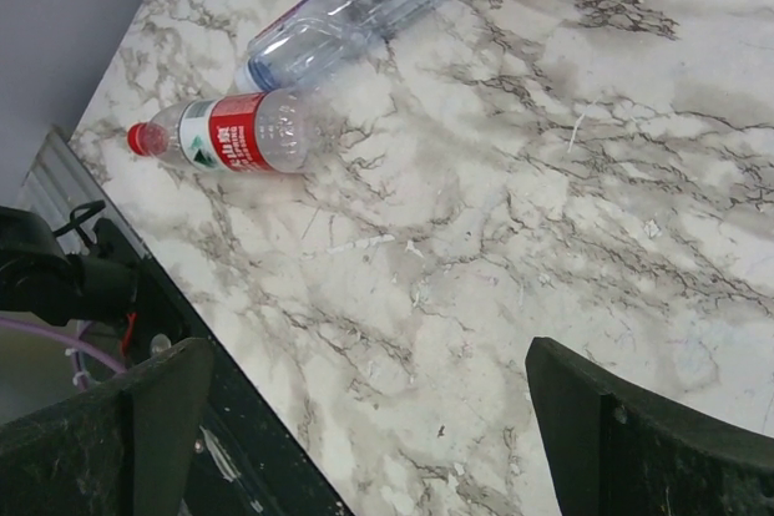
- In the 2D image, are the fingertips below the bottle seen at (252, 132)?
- Yes
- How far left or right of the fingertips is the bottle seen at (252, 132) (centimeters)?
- Left by 9.4 centimeters
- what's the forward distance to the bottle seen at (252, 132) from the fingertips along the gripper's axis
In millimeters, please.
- 266 millimeters
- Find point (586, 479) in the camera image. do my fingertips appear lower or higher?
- Higher
